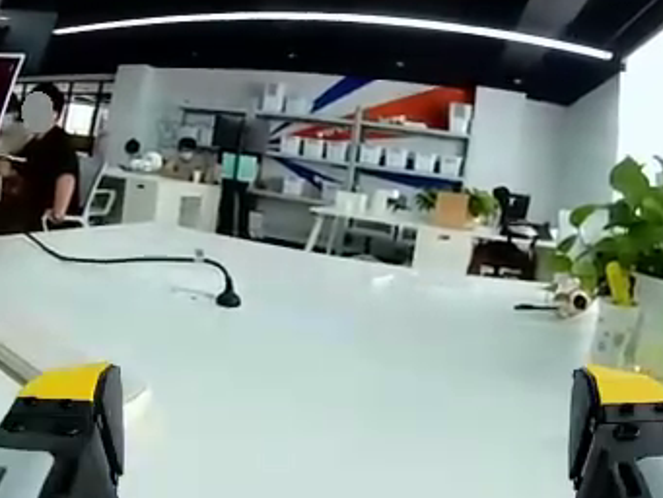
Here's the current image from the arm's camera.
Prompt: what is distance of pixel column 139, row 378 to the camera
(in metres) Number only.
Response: 0.34

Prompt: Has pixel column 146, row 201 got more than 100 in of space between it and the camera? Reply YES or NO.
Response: YES

